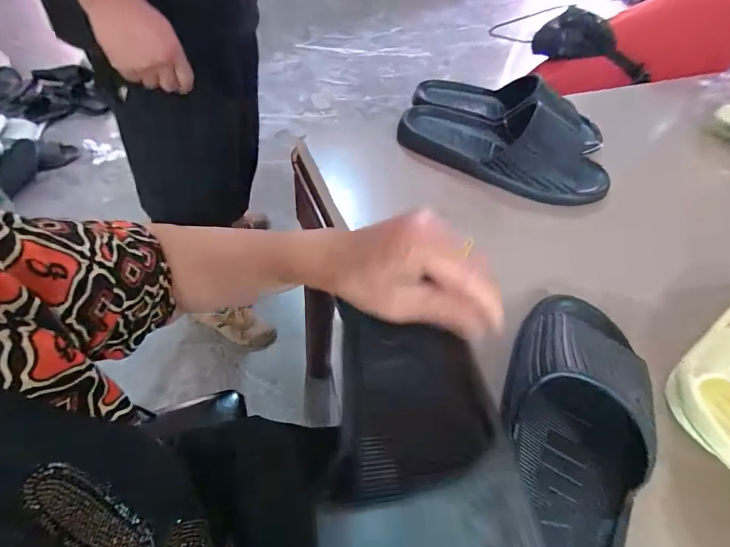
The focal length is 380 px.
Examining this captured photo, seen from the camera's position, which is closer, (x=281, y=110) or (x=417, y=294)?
(x=417, y=294)

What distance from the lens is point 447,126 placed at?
531 millimetres

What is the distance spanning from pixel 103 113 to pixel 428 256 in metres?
2.160

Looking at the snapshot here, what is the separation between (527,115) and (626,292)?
9.75 inches

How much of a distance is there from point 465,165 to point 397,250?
0.321 metres

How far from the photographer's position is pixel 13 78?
1.707 m

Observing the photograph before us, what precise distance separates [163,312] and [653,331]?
0.500 meters

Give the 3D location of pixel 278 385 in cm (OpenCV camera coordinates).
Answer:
(-25.3, 32.7, 110.7)

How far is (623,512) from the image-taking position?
26.6 cm

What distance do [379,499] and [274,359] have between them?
1.015m

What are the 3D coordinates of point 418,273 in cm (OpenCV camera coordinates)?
(3.1, 0.0, 21.9)

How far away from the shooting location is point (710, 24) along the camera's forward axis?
877mm

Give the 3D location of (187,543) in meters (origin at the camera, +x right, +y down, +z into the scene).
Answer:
(-0.138, 0.211, 0.295)

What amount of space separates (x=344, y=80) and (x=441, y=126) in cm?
198.1

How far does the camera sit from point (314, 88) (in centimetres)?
221.0

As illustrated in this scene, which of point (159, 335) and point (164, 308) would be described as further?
point (159, 335)

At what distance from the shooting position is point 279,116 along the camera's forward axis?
2056 millimetres

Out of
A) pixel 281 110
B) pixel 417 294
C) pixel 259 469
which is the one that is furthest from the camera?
pixel 281 110

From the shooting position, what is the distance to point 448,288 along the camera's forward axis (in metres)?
0.215

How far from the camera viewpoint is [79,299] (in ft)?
0.801

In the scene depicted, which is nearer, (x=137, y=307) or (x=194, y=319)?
(x=137, y=307)

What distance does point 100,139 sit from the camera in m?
1.755

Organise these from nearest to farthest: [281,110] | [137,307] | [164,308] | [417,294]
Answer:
[417,294], [137,307], [164,308], [281,110]
